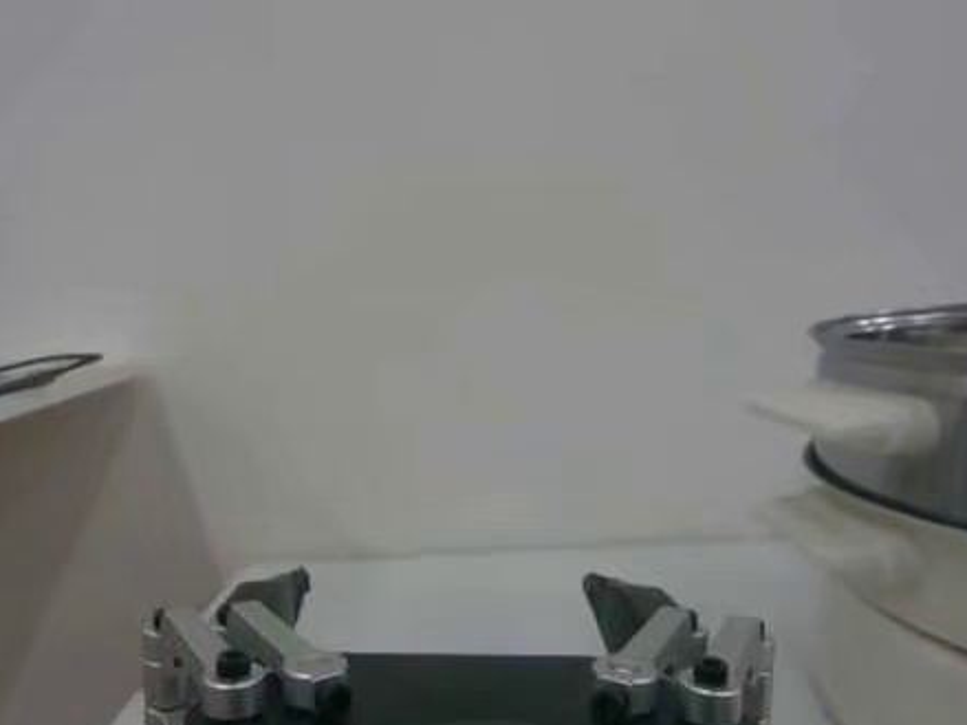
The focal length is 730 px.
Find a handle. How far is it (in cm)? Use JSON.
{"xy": [873, 421], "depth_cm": 31.2}
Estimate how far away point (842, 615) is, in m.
0.389
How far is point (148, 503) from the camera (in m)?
0.713
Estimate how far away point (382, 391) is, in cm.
67.4
